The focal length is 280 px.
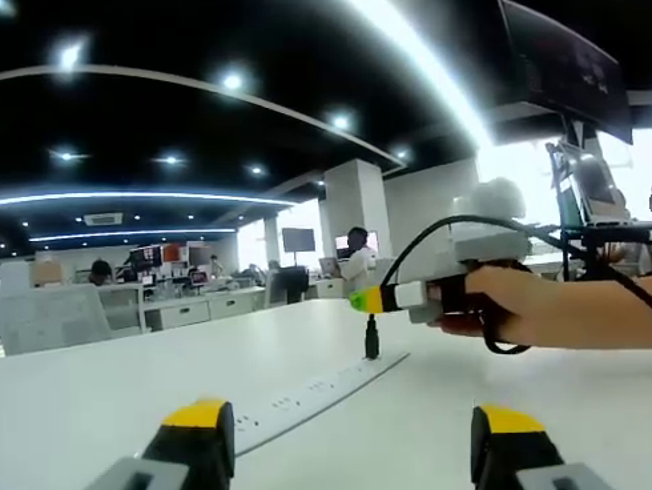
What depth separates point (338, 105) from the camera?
325.6 cm

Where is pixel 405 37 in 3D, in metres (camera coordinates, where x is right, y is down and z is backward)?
(0.585, -1.682, -1.742)

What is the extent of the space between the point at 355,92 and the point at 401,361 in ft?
10.96

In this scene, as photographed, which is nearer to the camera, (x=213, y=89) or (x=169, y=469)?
(x=169, y=469)

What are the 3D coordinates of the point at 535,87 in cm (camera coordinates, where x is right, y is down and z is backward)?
(233.4, -191.4, -218.3)

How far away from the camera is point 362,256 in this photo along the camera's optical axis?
3.21 m

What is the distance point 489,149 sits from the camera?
4115 mm

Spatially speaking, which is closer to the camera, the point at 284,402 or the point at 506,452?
the point at 506,452

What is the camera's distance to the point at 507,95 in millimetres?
2625

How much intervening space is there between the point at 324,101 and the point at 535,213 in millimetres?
3585

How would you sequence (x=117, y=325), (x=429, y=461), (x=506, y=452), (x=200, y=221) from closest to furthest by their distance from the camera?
(x=506, y=452), (x=429, y=461), (x=117, y=325), (x=200, y=221)

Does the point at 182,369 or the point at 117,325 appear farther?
the point at 117,325

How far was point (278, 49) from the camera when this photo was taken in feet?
7.18

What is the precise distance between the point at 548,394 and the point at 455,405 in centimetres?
8.0

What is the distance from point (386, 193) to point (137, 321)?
5212 mm

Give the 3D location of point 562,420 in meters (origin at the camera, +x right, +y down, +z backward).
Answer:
(0.154, 0.111, -0.106)

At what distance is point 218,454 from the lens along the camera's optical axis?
7.5 centimetres

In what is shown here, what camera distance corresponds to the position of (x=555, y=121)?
2912mm

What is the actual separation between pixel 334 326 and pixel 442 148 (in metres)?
4.68

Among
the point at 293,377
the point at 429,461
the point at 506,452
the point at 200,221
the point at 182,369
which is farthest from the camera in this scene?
the point at 200,221

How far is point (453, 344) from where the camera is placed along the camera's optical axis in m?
0.33

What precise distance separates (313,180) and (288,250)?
6.472 feet

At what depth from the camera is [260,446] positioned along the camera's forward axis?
15.5 centimetres
